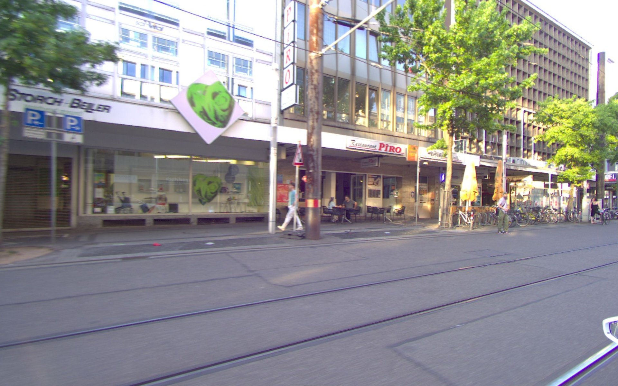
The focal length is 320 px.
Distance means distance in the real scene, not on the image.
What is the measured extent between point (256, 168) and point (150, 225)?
530 centimetres

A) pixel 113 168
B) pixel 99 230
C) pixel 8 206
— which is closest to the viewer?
pixel 99 230

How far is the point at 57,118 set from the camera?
9.70m

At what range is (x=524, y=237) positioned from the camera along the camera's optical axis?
1208 centimetres

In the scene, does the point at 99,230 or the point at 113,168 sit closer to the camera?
the point at 99,230

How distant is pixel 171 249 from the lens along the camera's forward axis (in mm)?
7983

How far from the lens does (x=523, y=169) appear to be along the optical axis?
2308 cm

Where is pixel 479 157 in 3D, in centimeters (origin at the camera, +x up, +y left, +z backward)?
(221, -1021, -1925)

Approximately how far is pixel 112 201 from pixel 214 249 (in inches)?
272

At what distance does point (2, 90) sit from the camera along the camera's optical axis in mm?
6944

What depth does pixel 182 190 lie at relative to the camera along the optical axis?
45.2 feet

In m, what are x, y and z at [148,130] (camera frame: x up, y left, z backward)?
(2.18, 5.66, -11.01)

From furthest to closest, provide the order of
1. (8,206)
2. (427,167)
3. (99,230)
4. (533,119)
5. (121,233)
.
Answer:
(533,119)
(427,167)
(8,206)
(99,230)
(121,233)

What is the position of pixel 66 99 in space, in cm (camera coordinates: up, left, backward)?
(253, 673, -872)

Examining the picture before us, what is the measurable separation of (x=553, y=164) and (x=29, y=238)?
101 feet

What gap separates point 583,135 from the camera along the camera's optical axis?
20379mm

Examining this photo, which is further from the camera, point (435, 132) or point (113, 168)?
point (435, 132)

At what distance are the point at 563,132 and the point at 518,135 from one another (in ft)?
18.9

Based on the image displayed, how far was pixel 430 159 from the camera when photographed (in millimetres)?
17225

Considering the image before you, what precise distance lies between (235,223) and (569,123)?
74.9ft

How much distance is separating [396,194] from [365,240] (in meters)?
9.95

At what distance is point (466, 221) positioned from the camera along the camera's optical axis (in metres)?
15.6

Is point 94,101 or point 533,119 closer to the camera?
point 94,101
